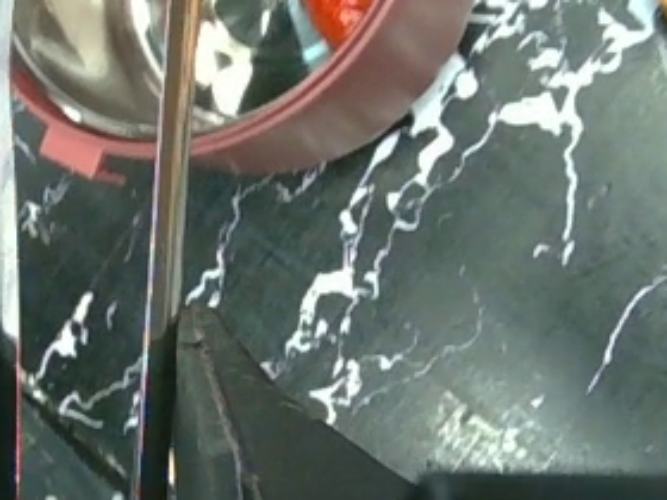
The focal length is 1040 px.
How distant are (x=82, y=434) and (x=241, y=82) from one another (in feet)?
0.487

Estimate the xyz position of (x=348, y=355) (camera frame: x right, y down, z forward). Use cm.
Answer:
(0.4, 3.5, 35.8)

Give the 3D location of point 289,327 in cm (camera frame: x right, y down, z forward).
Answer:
(-1.7, 2.7, 36.5)

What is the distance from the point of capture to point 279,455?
0.291ft

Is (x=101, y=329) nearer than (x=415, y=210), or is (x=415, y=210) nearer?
(x=415, y=210)

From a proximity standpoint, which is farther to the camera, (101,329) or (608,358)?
(101,329)

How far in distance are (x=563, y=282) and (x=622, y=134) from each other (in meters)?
0.048

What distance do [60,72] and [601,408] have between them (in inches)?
7.59

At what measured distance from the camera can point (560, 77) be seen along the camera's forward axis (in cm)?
33.9

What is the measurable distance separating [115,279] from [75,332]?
0.027 metres

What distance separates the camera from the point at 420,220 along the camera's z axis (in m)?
0.352

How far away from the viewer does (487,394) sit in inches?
13.53

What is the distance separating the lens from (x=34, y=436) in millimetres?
400

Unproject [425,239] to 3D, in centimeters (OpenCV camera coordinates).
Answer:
(2.8, -0.4, 35.1)

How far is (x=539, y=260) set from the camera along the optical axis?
340 millimetres

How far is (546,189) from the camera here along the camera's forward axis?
339mm

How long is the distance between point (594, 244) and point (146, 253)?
155 millimetres

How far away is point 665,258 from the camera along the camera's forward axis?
0.329 m

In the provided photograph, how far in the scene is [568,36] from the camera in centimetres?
33.8

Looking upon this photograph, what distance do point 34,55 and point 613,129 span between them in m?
0.178
